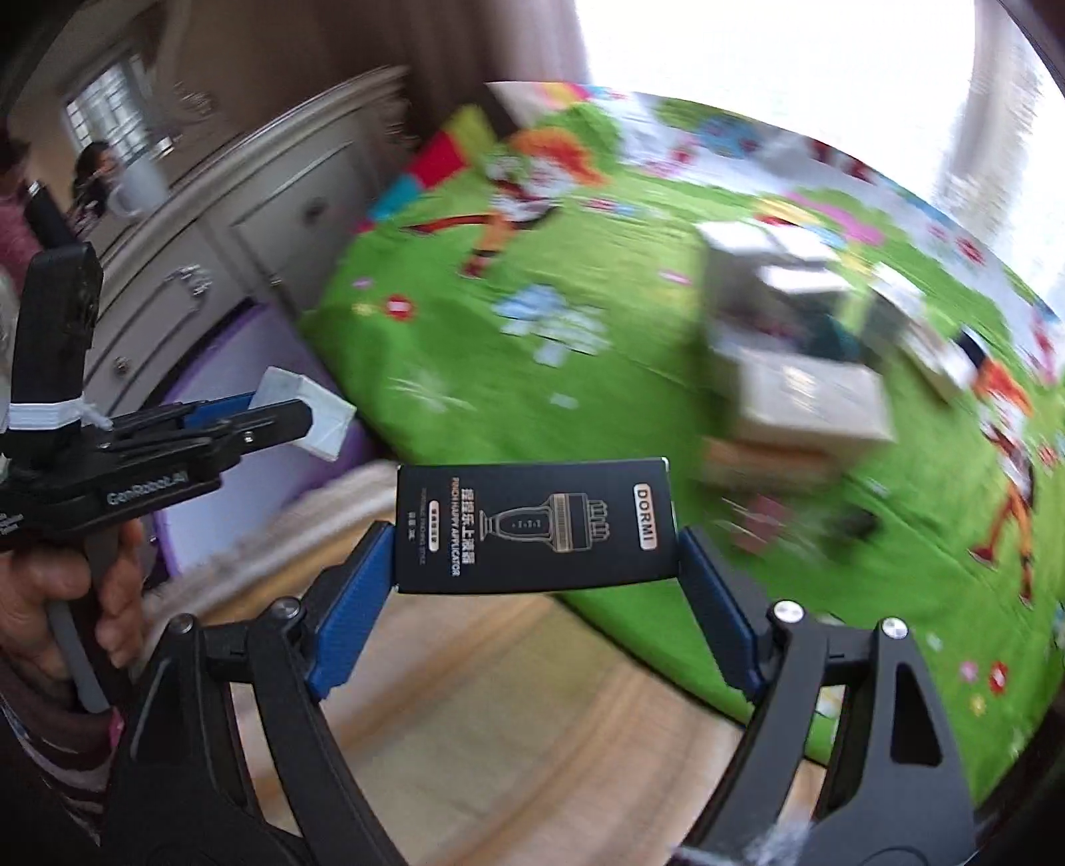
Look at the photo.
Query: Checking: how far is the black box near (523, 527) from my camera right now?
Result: ~11 centimetres
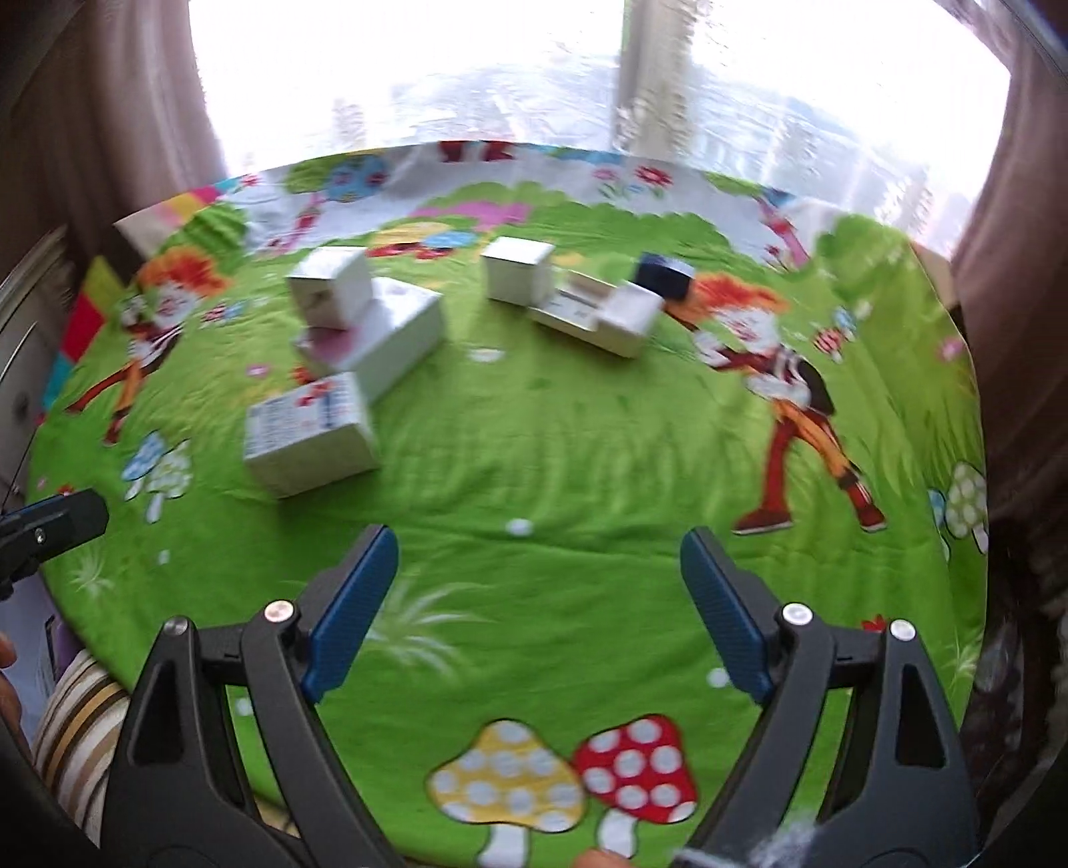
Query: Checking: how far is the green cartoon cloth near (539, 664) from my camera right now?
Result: ~15 centimetres
